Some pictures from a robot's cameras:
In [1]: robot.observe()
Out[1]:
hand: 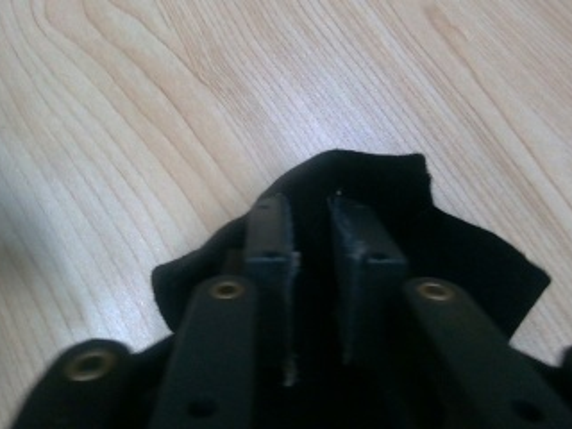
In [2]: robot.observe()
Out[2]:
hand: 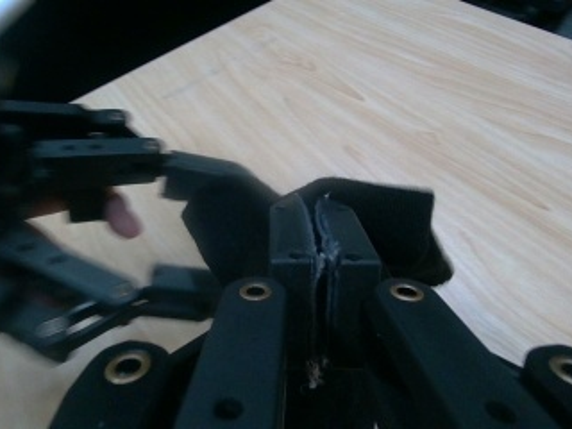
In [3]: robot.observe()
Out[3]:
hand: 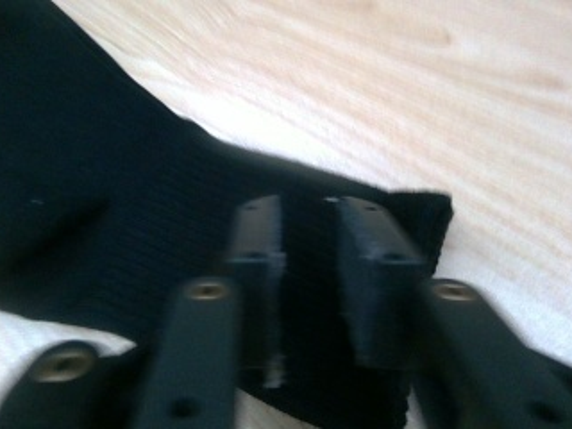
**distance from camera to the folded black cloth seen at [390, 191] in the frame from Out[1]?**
100 millimetres or so.

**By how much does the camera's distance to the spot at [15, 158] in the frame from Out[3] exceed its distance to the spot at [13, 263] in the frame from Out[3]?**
The spot at [15, 158] in the frame from Out[3] is 33 millimetres farther back.

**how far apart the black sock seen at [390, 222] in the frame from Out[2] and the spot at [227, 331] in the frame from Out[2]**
About 59 millimetres.

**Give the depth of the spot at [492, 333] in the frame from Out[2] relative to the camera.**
Roughly 231 millimetres from the viewpoint.

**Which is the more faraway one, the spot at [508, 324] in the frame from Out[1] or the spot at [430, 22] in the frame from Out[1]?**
The spot at [430, 22] in the frame from Out[1] is deeper.

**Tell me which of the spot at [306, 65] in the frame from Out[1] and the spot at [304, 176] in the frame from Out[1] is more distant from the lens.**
That would be the spot at [306, 65] in the frame from Out[1].

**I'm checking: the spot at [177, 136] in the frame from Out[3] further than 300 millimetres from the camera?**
No.

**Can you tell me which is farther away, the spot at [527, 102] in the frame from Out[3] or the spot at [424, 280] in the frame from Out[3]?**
It's the spot at [527, 102] in the frame from Out[3].

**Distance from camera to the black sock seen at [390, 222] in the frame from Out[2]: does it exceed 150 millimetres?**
No.

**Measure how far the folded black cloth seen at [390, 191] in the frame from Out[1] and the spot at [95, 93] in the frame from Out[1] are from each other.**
About 110 millimetres apart.

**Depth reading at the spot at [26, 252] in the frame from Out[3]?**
About 120 millimetres from the camera.

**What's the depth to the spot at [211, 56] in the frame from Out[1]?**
Approximately 144 millimetres.

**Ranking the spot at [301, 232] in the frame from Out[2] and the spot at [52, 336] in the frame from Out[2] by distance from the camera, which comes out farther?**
The more distant is the spot at [52, 336] in the frame from Out[2].

